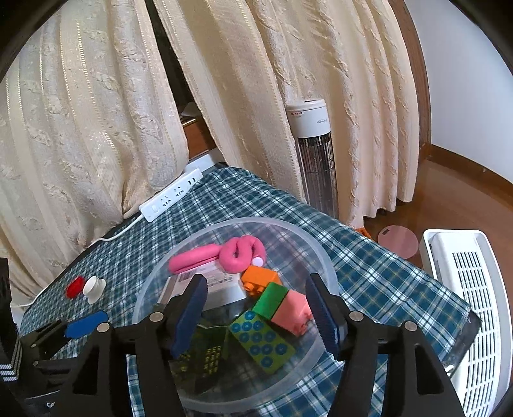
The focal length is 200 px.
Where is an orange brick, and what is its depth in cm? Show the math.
Location: (260, 279)
Opposite edges: (243, 287), (274, 271)
Size in the image = sqrt((274 - 243)**2 + (287 - 271)**2) = 35 px
Physical size ~ 3.3 cm
Depth = focal length * physical size / size in the image = 200 * 3.3 / 35 = 18.9 cm
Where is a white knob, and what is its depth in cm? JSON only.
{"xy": [94, 287], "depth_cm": 27.4}
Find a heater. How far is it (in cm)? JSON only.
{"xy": [314, 154], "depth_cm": 54.9}
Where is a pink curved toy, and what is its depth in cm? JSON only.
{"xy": [237, 253], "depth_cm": 20.3}
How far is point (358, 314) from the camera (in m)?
0.075
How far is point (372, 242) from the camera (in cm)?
20.5
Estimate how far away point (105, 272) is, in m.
0.334
